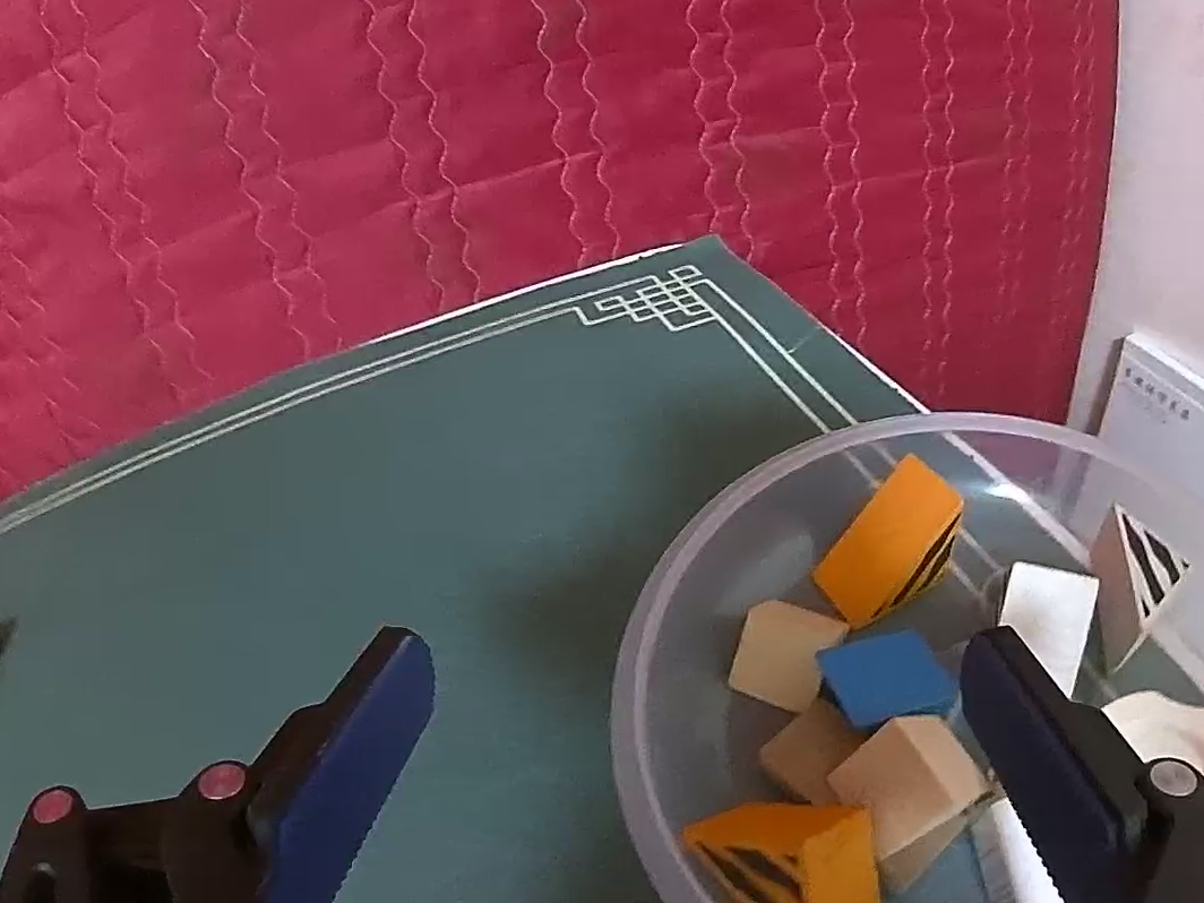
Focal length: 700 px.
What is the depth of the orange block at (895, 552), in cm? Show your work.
Real size ≈ 3.6 cm
Opposite edges: (853, 518), (932, 581)
Size in the image = sqrt((932 - 853)^2 + (581 - 518)^2) = 101 px
Depth = focal length * real size / size in the image = 700 * 3.6 / 101 = 25.0 cm
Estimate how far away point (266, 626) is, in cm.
24.4
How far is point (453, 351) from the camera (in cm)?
39.3
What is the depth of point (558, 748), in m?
0.204
